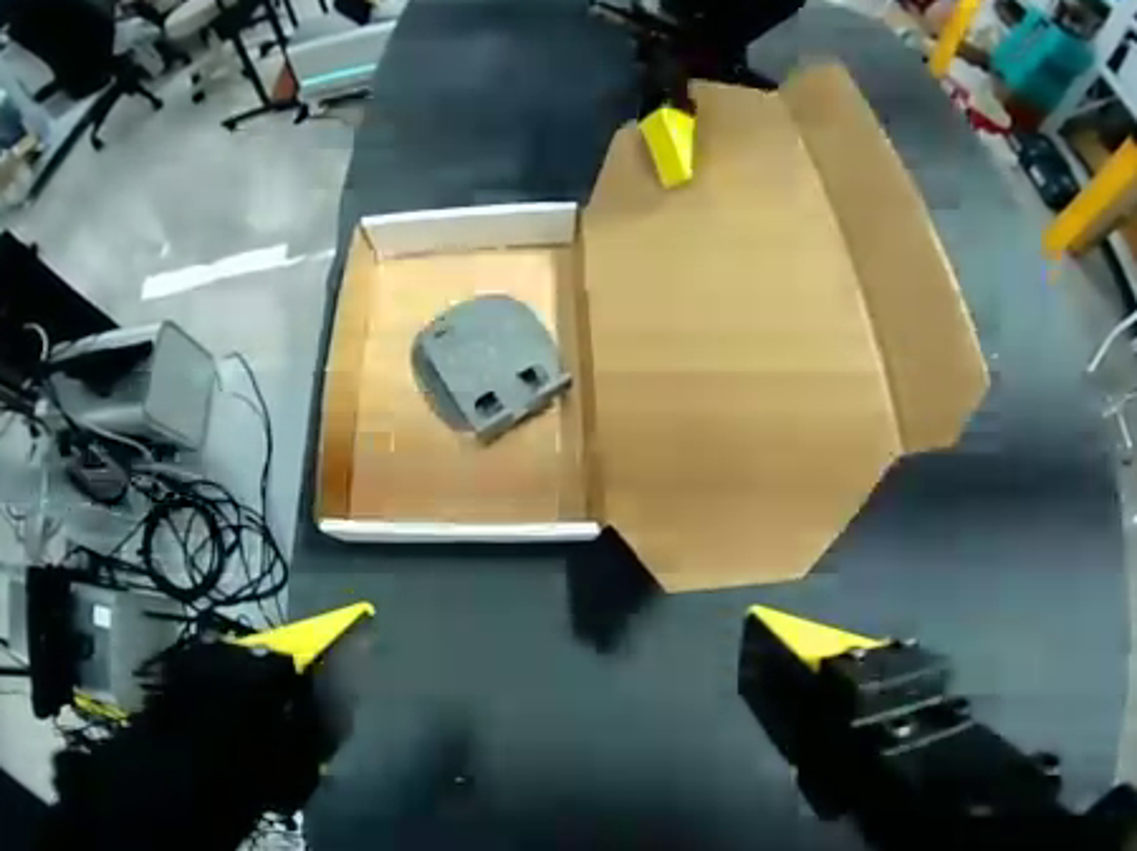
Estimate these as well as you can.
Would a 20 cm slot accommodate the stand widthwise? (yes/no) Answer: Yes
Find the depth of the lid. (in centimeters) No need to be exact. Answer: 19 cm.
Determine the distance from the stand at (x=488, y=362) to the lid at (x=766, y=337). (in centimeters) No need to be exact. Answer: I'd say 16 cm.
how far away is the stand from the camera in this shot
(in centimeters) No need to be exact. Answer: Depth: 30 cm.
